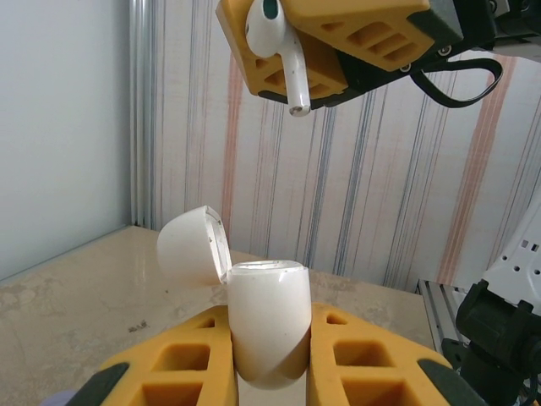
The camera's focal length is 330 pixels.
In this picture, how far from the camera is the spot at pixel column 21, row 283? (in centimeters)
About 56.5cm.
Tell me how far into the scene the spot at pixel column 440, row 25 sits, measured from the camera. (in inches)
About 3.8in.
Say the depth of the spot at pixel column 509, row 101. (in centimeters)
About 61.0cm.
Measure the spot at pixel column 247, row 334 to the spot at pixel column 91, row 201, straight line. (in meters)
About 0.882m.
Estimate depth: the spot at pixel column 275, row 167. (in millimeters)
About 778mm.
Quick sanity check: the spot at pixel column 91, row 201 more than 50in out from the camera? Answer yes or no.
No.
